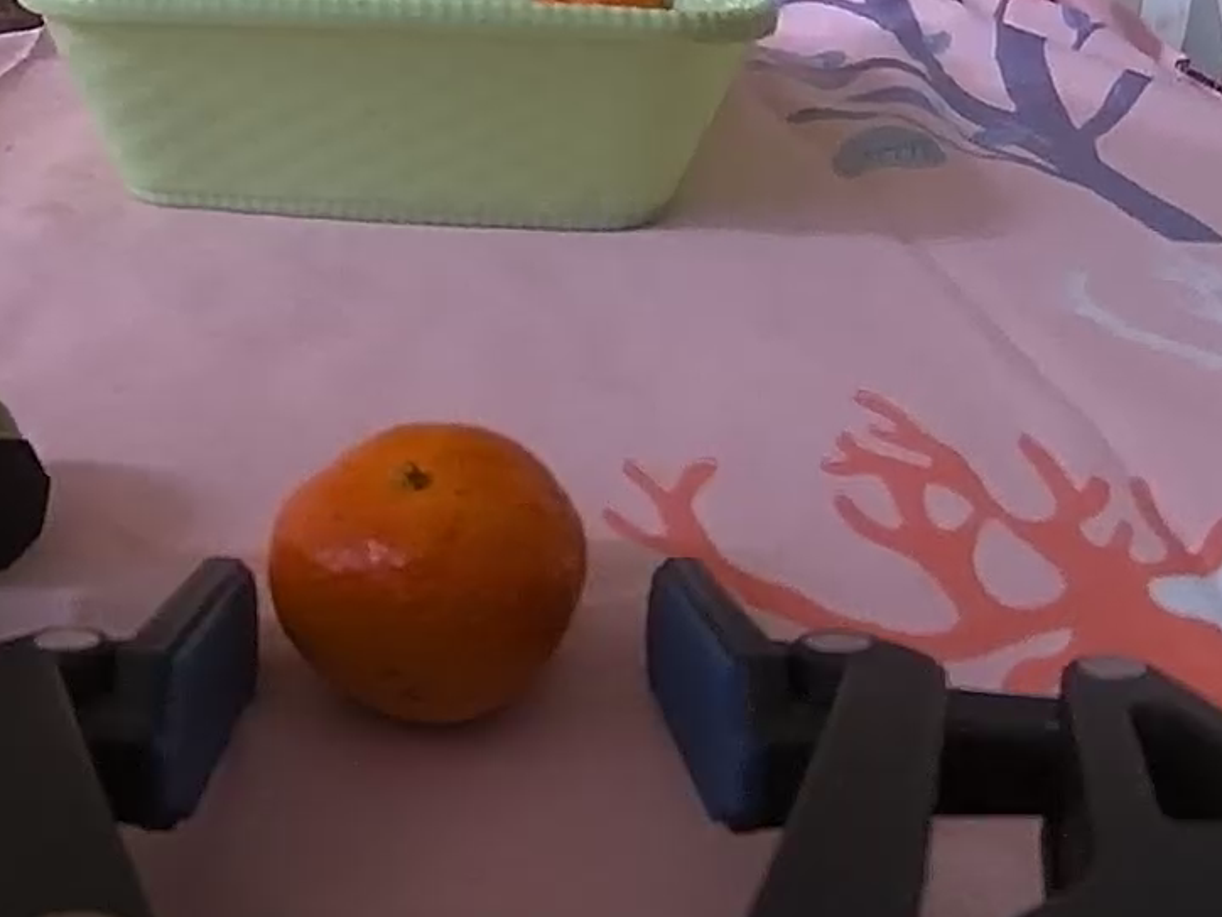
Prompt: if the fingers only open to 0.056 m, is the orange near x=432, y=559 narrow enough for them?
A. Yes
B. No
Response: A. Yes

Prompt: With the gripper camera fixed, should the light green basket near x=264, y=56 be shifted right or left to centre it horizontally?
A. left
B. right
Response: B. right

Prompt: In the wrist camera image, which vertical direction is the light green basket near x=264, y=56 from the orange near x=432, y=559? Select down or up.
A. up
B. down
Response: A. up

Prompt: What depth direction, closer to the camera or farther from it, takes the light green basket near x=264, y=56 to the orange near x=432, y=559?
A. farther
B. closer
Response: B. closer

